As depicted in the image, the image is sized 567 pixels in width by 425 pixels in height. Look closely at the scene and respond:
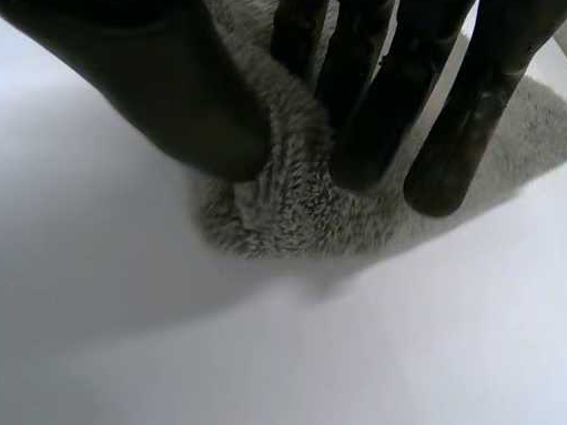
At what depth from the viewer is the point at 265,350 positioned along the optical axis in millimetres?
130

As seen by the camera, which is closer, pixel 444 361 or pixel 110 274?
pixel 110 274

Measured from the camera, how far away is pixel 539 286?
22.0 centimetres

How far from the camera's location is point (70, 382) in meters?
0.101

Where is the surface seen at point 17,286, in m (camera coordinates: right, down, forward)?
(-0.064, 0.018, 0.108)

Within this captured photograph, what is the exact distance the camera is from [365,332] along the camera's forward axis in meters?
0.154

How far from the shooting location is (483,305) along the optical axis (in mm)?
190

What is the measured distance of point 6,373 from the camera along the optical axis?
0.317ft

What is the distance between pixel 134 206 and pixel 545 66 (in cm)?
52.1

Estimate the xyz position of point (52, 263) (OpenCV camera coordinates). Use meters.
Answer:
(-0.059, 0.013, 0.113)

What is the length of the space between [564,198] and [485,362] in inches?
7.52

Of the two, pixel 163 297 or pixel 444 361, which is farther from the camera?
pixel 444 361

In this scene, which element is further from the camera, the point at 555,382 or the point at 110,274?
the point at 555,382

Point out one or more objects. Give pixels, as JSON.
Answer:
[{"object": "towel", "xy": [285, 210]}]

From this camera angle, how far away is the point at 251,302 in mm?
135

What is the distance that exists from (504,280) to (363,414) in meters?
0.110

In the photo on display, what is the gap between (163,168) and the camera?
144mm

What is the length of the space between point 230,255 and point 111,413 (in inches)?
2.14
